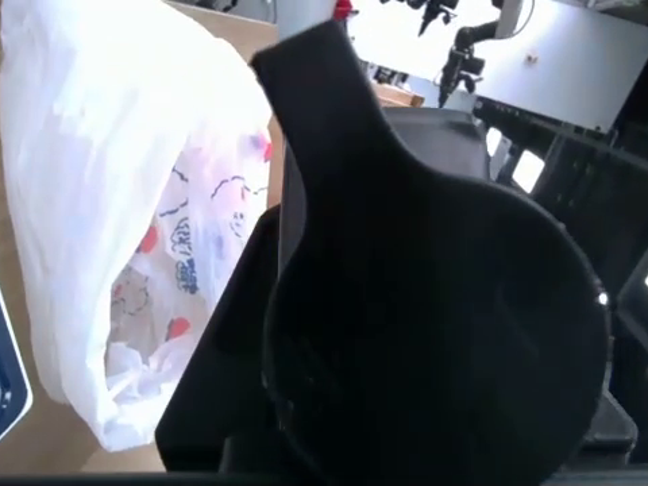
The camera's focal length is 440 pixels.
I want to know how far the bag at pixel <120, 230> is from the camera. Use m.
0.225 meters
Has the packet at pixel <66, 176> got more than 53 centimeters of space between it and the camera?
no
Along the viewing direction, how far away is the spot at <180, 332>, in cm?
45.7 centimeters
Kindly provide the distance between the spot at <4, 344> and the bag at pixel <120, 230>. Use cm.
7.5 centimeters
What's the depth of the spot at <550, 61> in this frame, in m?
4.374 meters
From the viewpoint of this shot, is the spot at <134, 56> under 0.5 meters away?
yes
